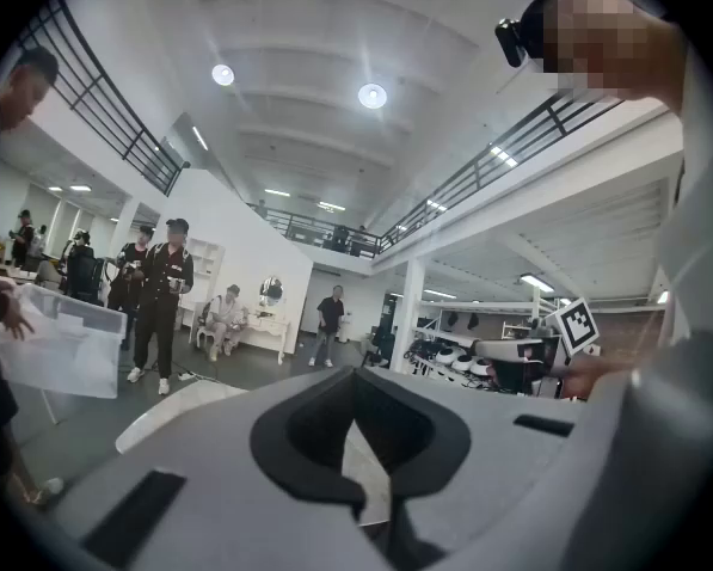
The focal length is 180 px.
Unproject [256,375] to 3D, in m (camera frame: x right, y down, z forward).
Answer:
(-1.499, 1.370, 2.350)

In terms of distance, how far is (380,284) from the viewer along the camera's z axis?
611.9 cm

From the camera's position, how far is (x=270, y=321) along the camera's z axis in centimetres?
303.6

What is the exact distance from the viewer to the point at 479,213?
1.825 meters

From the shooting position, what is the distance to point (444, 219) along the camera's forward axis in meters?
2.358

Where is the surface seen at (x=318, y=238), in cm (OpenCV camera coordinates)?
(-122.0, -150.9, 556.1)

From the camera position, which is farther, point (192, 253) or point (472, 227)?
point (192, 253)

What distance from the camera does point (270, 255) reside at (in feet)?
11.387

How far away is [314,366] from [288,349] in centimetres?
65.1

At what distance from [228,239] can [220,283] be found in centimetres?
92.7

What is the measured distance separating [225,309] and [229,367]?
92.0cm

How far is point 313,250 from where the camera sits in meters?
5.188

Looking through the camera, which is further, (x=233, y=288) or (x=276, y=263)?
(x=276, y=263)

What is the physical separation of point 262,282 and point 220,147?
488.5 centimetres

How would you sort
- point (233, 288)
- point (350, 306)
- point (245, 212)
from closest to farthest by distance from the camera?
point (233, 288)
point (245, 212)
point (350, 306)

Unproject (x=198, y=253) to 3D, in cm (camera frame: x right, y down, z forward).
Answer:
(-314.0, -61.2, 286.8)

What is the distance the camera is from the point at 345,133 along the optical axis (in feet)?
14.292

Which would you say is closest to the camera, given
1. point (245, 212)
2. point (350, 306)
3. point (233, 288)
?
point (233, 288)

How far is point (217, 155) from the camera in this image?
4019 millimetres

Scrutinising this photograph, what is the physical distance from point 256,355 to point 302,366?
0.919 meters

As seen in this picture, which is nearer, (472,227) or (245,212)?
(472,227)

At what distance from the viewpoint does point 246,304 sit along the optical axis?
3.258 m

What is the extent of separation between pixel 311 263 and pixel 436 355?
291.6 cm
